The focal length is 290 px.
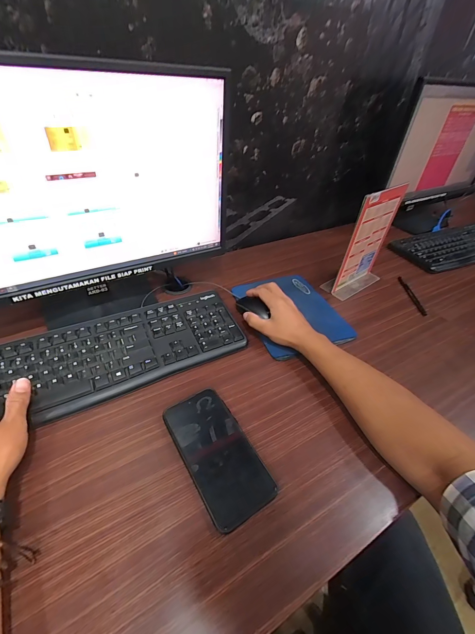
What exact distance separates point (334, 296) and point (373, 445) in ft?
1.077

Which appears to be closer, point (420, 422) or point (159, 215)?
point (420, 422)

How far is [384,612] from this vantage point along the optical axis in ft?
1.519

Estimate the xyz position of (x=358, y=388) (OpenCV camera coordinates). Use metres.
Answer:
(0.164, 0.096, 0.390)

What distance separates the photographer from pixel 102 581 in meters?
0.271

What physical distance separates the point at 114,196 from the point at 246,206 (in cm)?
37.6

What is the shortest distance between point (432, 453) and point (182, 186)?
1.665ft

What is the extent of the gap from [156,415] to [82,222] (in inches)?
11.86

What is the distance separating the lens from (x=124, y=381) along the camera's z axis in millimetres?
423

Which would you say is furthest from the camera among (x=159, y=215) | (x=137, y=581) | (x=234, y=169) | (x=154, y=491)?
(x=234, y=169)

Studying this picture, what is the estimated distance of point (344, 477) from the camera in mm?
355

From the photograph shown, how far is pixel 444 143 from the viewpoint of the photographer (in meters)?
0.785

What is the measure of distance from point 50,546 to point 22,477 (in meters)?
0.086

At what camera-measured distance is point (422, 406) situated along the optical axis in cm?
36.0

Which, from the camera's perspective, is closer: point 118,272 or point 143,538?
point 143,538

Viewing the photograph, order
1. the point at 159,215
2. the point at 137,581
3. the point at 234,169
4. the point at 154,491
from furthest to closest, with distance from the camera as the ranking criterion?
the point at 234,169 > the point at 159,215 > the point at 154,491 > the point at 137,581

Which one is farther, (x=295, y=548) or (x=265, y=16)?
(x=265, y=16)

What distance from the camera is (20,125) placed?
0.334m

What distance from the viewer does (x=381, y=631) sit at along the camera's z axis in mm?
458

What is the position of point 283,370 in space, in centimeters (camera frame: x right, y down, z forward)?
(7.6, 8.8, 47.4)

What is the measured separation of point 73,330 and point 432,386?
0.602 m

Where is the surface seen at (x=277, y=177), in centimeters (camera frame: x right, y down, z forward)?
(10.0, -34.7, 71.6)

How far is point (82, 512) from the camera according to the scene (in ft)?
1.024
